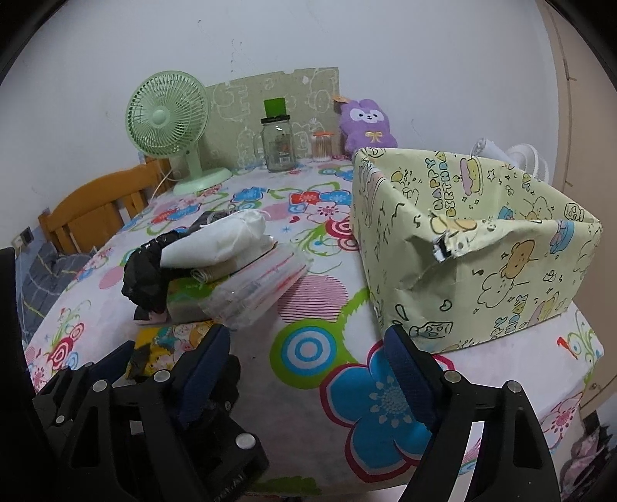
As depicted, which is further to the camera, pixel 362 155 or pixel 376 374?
pixel 362 155

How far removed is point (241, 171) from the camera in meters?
0.630

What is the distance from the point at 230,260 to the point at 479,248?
16.7 cm

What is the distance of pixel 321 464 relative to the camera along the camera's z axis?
0.298ft

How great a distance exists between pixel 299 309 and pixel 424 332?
0.102m

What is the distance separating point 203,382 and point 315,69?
2.423ft

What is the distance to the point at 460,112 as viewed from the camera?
0.551 metres

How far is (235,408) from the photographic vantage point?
122mm

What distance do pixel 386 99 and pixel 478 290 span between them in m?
0.705

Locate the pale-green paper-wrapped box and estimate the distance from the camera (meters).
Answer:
(482,267), 0.081 meters

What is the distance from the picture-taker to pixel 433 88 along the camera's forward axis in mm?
514

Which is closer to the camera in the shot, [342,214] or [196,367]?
[196,367]

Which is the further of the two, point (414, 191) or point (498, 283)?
point (414, 191)

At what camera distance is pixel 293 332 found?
168 millimetres

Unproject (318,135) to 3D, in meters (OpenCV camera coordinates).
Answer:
(0.030, -0.324, 0.533)

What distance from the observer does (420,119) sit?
58.4 centimetres

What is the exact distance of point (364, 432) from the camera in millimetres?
103

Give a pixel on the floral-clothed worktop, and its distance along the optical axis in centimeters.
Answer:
(339, 390), 12.7 centimeters

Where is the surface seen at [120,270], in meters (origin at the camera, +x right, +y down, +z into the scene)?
(-0.272, 0.008, 0.269)
